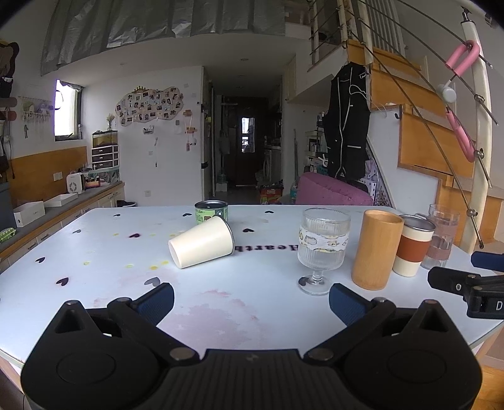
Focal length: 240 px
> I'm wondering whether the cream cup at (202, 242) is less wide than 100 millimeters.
Yep
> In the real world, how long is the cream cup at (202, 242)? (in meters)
About 0.117 meters
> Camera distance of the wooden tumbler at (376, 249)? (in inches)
About 12.7 inches
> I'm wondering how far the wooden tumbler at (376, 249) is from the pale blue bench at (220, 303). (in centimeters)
About 24.7 centimeters
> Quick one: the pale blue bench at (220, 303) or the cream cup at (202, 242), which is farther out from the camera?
The cream cup
